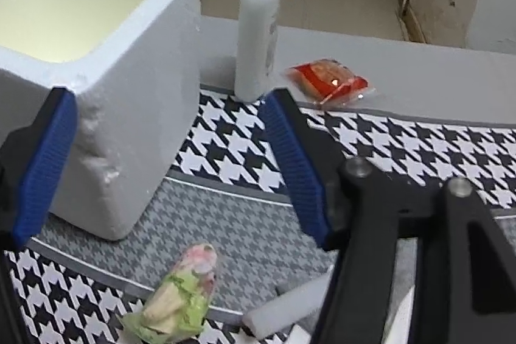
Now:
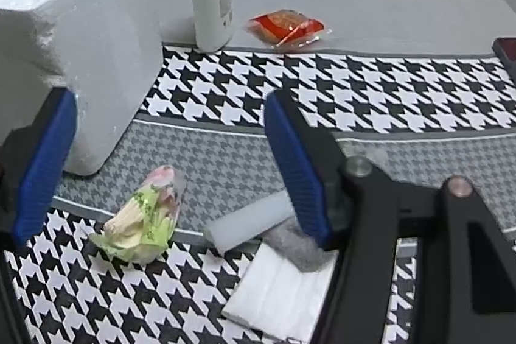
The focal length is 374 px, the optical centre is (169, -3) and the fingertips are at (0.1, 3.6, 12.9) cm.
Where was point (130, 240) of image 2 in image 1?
[165, 323]
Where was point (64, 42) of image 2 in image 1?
[110, 121]
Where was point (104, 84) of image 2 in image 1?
[144, 152]
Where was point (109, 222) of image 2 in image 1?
[143, 304]
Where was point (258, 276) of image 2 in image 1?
out of view
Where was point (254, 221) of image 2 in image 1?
[294, 310]
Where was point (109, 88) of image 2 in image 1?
[148, 155]
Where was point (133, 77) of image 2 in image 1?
[172, 136]
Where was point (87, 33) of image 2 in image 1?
[135, 104]
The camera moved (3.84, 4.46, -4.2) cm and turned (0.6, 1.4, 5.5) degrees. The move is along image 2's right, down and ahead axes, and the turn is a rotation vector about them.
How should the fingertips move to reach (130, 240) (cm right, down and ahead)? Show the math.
Same point in image 1: (165, 323)
Lens distortion: too large to triangulate
Depth: about 19.7 cm
Right of the camera: about -2.4 cm
Down from the camera: about 15.2 cm
From the fingertips = (right, down, depth) - fingertips = (-2.4, 15.2, 19.7) - (0.1, 3.6, 12.9) = (-2.5, 11.6, 6.8) cm
Is that point where the fingertips would close? no
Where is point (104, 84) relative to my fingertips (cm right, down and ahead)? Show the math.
Same point in image 1: (144, 152)
Lens distortion: too large to triangulate
Depth: about 28.9 cm
Right of the camera: about -5.1 cm
Down from the camera: about 6.9 cm
From the fingertips = (right, down, depth) - fingertips = (-5.1, 6.9, 28.9) - (0.1, 3.6, 12.9) = (-5.2, 3.3, 16.0) cm
Is that point where the fingertips would close? no
